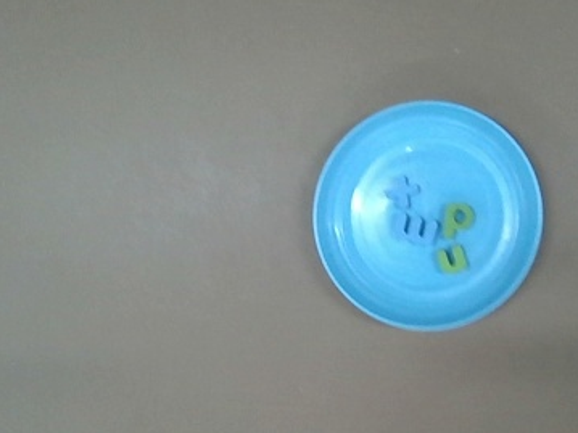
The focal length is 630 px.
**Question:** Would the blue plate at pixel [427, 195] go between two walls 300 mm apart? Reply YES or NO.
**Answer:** YES

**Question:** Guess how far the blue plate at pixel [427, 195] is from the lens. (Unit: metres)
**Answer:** 0.563

